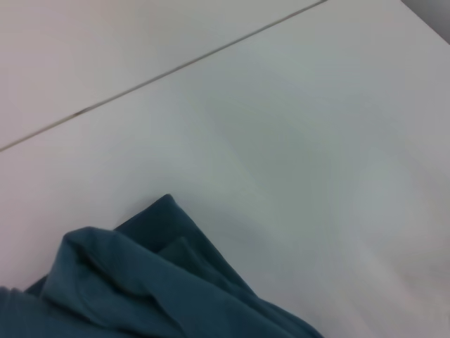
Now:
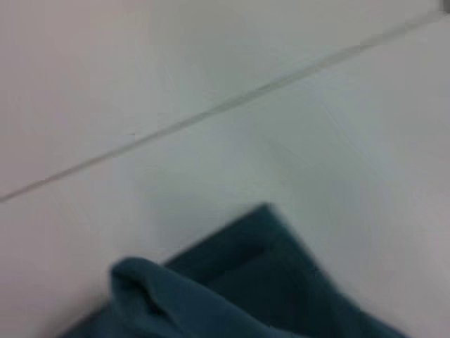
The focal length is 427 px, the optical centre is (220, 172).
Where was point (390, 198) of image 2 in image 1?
[297, 176]
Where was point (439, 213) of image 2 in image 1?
[348, 186]
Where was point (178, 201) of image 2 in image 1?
[56, 205]
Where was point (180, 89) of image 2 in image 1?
[57, 76]
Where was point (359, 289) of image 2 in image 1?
[265, 277]
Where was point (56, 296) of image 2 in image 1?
out of view
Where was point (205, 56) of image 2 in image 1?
[86, 37]
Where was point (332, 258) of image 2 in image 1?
[236, 247]
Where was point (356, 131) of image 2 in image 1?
[259, 107]
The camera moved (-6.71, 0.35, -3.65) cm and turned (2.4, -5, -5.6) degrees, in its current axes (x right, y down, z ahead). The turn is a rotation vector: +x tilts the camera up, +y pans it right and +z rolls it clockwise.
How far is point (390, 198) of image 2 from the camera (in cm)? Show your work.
Match in image 1: (297, 176)
Lens distortion: small
Without the rotation = (297, 176) rotated by (-2.4, 5, 5.6) degrees = (335, 204)
Parallax in x = 335 - 390 = -55 px
Pixels from centre = 335 - 220 = 115 px
Depth = (focal length × move right - pixels from centre × move ahead) / parallax = (427 × (-6.71) - 115 × (-3.65)) / (-55) = (-2865.17 - (-419.75)) / (-55) = -2445.42 / (-55) = 44.5 cm
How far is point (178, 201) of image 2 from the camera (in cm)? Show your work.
Match in image 1: (56, 205)
Lens distortion: small
Without the rotation = (56, 205) rotated by (-2.4, 5, 5.6) degrees = (94, 208)
Parallax in x = 94 - 178 = -84 px
Pixels from centre = 94 - 220 = -126 px
Depth = (focal length × move right - pixels from centre × move ahead) / parallax = (427 × (-6.71) - (-126) × (-3.65)) / (-84) = (-2865.17 - 459.9) / (-84) = -3325.07 / (-84) = 39.6 cm
